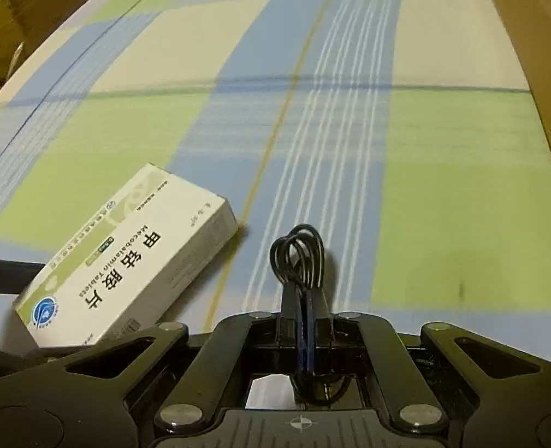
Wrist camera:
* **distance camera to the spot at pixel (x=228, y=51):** 355mm
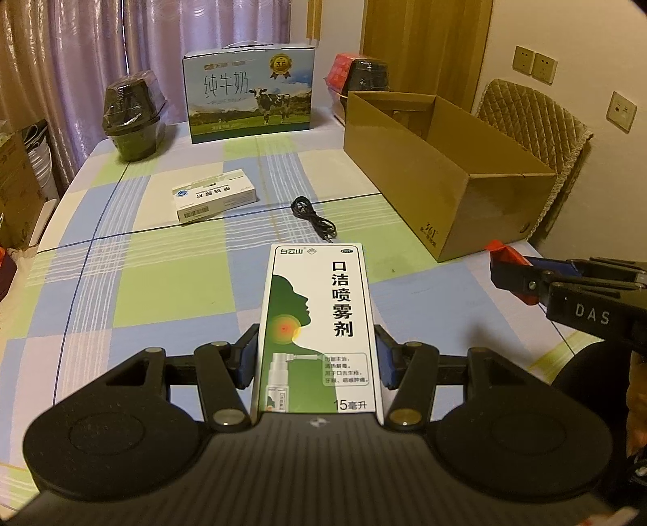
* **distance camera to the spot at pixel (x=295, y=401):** 112mm
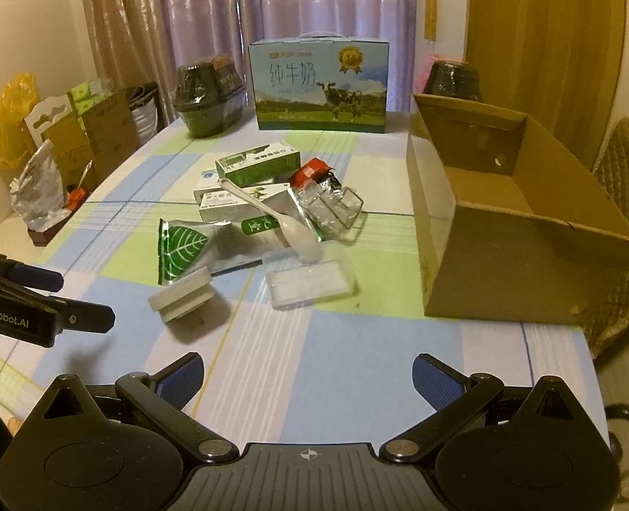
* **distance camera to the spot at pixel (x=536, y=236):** 211mm
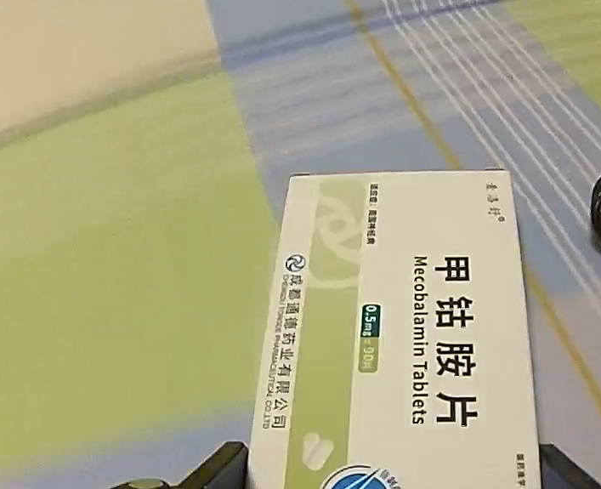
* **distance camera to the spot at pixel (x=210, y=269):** 221mm
